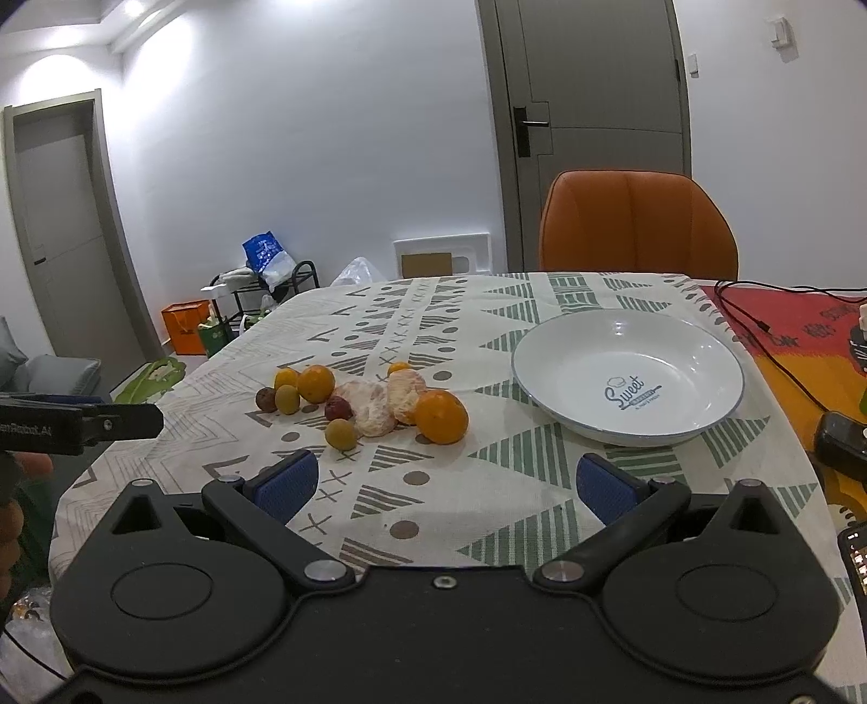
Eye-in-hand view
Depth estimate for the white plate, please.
Estimated at 34.9 cm.
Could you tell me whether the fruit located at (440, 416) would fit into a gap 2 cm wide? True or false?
False
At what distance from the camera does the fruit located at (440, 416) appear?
It's 30.2 cm away.
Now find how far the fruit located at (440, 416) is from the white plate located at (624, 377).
About 17.7 cm.
